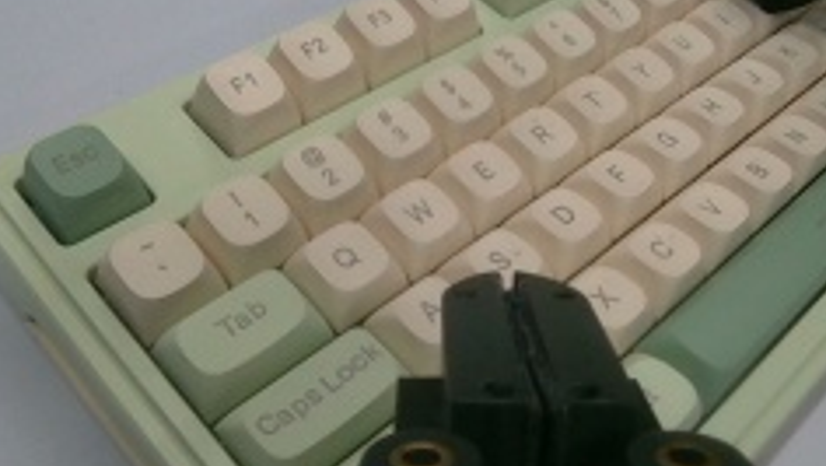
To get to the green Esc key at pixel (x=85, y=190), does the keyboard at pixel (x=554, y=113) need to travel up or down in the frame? Down.
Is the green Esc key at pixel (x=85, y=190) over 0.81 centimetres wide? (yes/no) Yes.
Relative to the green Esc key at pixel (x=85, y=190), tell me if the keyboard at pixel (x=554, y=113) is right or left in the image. Right.
